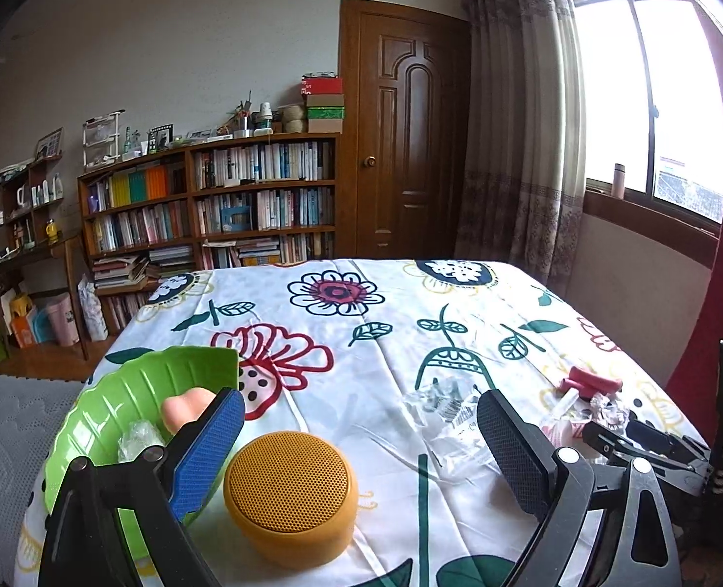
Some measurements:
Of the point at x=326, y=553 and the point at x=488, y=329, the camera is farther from the point at x=488, y=329.
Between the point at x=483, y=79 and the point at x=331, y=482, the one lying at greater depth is the point at x=483, y=79.
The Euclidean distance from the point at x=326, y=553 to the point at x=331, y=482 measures 0.05 m.
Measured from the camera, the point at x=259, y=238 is 1.57 m away.
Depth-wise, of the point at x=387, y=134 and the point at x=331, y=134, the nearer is the point at x=331, y=134.
